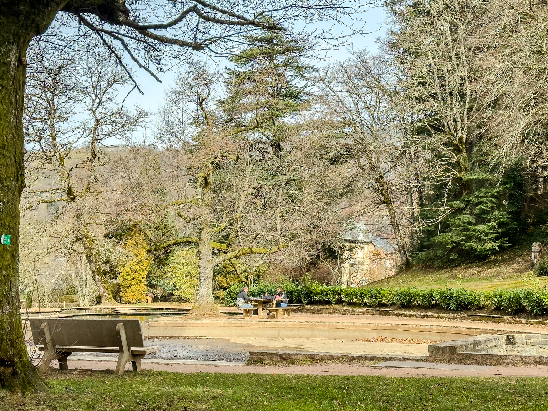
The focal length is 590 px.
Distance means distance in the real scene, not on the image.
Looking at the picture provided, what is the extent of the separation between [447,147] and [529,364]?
2550cm

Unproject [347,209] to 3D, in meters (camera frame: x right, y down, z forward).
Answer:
(4.32, 0.22, 34.64)

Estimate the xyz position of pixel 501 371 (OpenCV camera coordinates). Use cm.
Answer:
(321, 234, 830)

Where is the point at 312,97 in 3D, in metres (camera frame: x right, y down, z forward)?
(2.34, -6.53, 35.65)

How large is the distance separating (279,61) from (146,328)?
809 cm

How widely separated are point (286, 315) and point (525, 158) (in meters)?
15.7

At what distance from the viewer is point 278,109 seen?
34.0 meters

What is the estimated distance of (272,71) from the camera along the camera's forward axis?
2358cm

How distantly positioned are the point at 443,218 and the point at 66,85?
26.9m

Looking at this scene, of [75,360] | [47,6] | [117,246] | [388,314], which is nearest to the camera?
[47,6]

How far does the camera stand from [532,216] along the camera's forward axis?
3229 cm

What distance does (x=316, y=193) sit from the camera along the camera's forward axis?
28746 mm

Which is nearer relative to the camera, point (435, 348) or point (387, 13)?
point (435, 348)

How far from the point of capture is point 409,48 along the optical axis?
3286 cm

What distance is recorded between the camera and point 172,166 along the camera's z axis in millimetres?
27204

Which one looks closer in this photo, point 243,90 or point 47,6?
point 47,6

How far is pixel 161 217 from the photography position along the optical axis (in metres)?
20.9

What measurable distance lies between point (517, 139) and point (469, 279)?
38.0 feet

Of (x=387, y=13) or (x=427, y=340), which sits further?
(x=387, y=13)

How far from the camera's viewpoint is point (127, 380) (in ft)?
22.3

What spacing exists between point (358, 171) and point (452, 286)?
32.2 feet

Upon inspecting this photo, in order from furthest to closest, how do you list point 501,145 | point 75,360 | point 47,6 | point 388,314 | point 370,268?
point 370,268
point 501,145
point 388,314
point 75,360
point 47,6

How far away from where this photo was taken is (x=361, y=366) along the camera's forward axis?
901 centimetres
